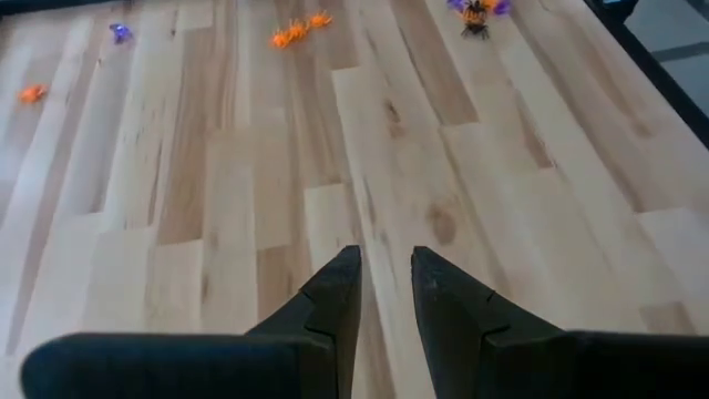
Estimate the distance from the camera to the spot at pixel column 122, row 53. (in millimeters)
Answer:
421
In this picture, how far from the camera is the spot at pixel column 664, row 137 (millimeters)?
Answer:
325
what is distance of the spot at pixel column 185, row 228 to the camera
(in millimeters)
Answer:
304
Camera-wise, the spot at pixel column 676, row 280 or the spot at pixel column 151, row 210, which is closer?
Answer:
spot at pixel column 676, row 280
